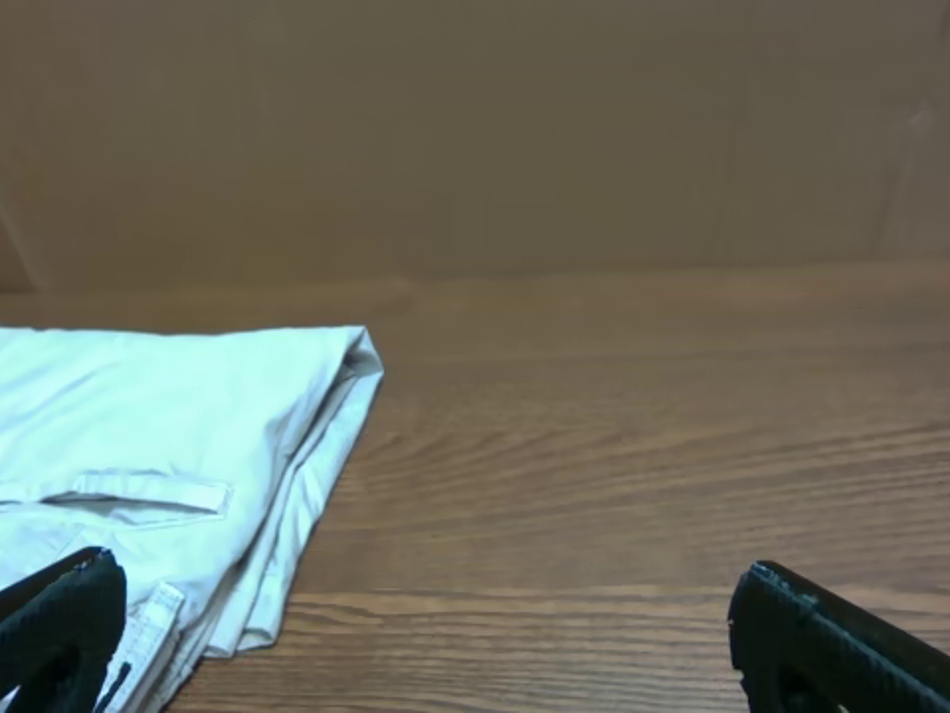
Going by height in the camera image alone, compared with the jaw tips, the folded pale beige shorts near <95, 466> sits higher.
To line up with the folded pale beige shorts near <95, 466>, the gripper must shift left.
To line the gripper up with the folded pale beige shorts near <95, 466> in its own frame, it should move 0.172 meters left and 0.121 meters down.
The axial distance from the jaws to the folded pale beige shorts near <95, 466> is 0.197 meters.
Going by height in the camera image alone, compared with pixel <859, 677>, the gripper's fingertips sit higher.
